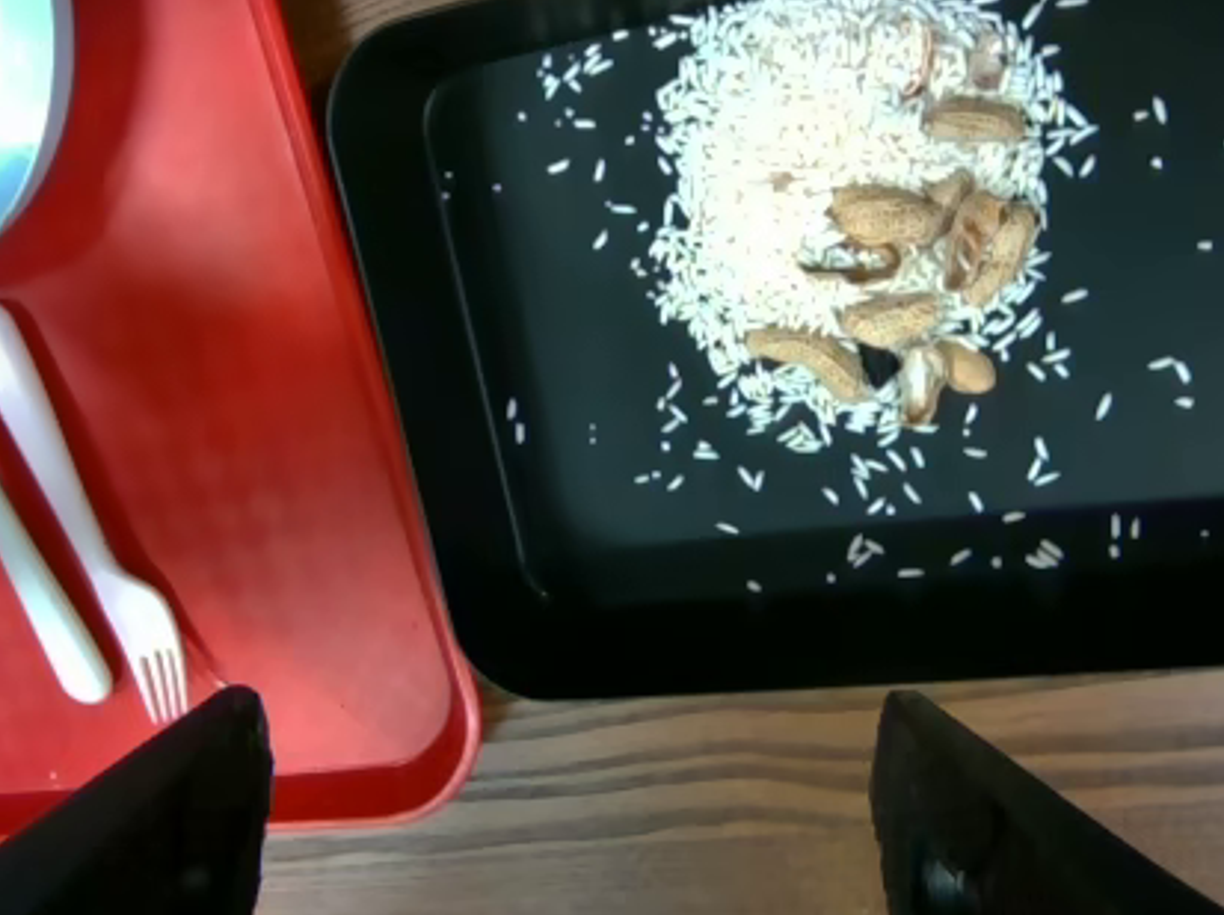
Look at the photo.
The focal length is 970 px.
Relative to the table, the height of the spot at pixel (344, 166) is 37 mm.
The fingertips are 186 mm off the table.
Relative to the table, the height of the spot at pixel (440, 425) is 18 mm.
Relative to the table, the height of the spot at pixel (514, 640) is 18 mm.
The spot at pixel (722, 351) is 0 mm above the table.
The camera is 266 mm above the table.
